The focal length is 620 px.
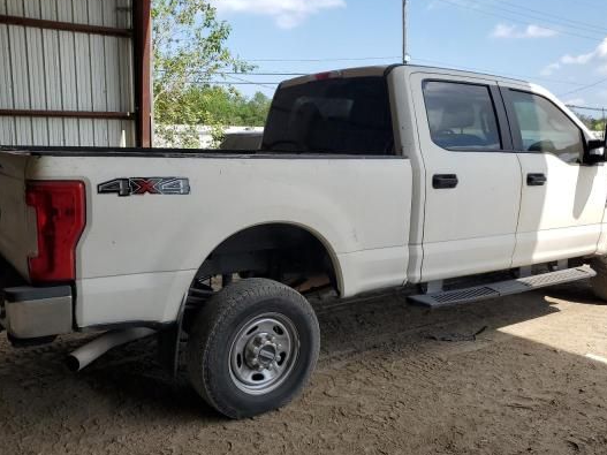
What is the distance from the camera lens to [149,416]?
3.69m

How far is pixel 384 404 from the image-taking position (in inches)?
153

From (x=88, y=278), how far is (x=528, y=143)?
12.2ft

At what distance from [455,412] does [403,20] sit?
31059 mm

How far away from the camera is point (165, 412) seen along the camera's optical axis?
12.2 ft

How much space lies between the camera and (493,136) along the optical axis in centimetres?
494

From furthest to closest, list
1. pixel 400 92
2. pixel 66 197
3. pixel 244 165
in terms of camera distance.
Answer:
pixel 400 92 → pixel 244 165 → pixel 66 197

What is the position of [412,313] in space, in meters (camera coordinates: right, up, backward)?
(1.03, -0.81, -5.83)

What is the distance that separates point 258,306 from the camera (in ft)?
11.8

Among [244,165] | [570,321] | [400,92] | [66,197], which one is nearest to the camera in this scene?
[66,197]

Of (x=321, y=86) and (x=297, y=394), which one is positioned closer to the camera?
(x=297, y=394)

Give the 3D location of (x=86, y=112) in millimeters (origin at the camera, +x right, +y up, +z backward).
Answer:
(-4087, 2172, -11873)

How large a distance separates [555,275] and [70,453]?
13.5ft

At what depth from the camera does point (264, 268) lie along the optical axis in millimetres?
4283

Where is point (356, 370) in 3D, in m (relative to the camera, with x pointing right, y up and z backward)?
(0.38, -1.03, -4.47)

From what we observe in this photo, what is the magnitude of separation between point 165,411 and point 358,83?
270cm

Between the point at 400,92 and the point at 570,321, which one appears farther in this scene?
the point at 570,321

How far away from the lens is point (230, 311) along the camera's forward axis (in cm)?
349

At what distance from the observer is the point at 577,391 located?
4131 mm

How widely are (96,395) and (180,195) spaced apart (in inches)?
62.1

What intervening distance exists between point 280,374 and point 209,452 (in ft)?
2.23

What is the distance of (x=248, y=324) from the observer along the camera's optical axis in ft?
11.8
